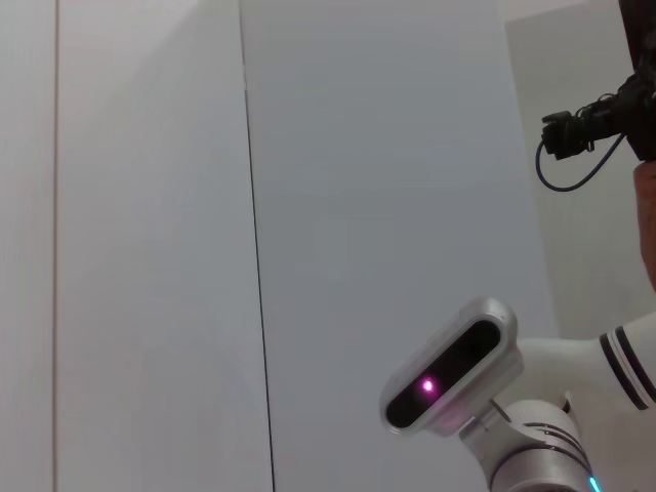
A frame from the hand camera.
Comparing how far the surface at (129, 173) and the surface at (256, 179) are from the camera, the nearer is the surface at (129, 173).
From the lens, the surface at (271, 269) is about 870 millimetres away.
In the comparison between the surface at (45, 183) and the surface at (360, 246), the closer to the camera is the surface at (45, 183).
